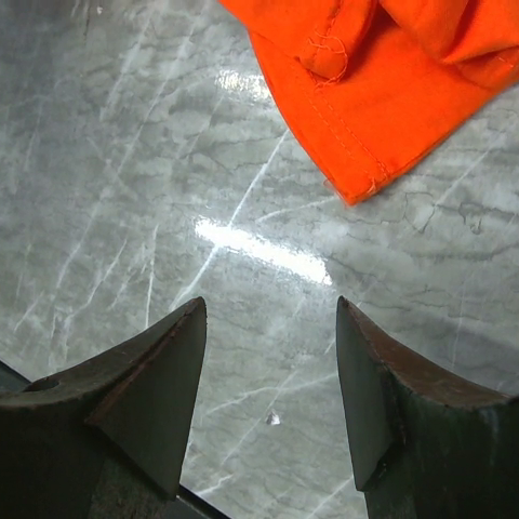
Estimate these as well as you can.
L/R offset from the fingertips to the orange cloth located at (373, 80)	Right: 4.1 centimeters
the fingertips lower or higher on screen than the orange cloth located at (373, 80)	Lower
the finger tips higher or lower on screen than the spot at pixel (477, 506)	Higher
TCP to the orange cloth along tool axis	8.3 centimeters
